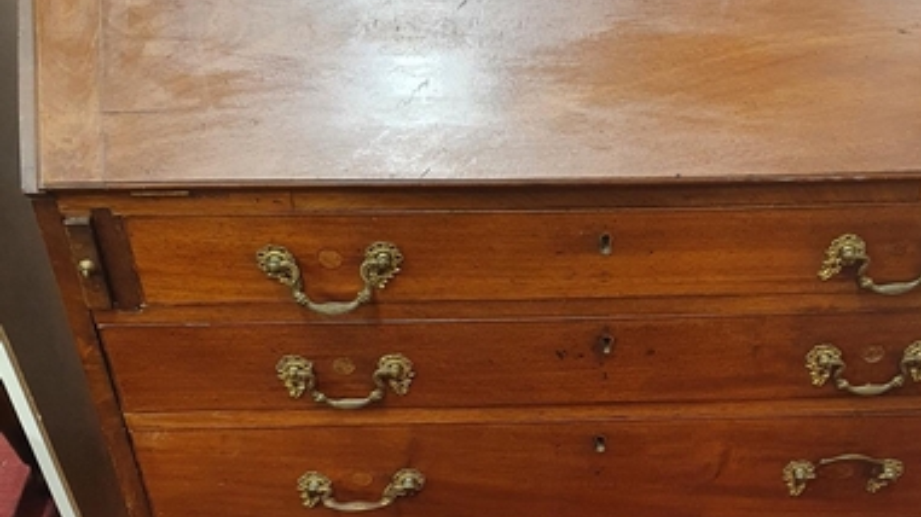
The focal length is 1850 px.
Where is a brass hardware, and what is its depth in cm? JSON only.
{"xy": [371, 274], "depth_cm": 150.7}
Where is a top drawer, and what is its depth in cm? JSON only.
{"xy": [605, 257], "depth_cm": 152.9}
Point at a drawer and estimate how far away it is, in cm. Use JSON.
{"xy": [588, 358], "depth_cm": 160.1}
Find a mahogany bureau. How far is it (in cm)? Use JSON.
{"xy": [586, 146], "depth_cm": 147.6}
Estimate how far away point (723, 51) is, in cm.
150.5
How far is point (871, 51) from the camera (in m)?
1.512
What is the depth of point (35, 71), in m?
1.466
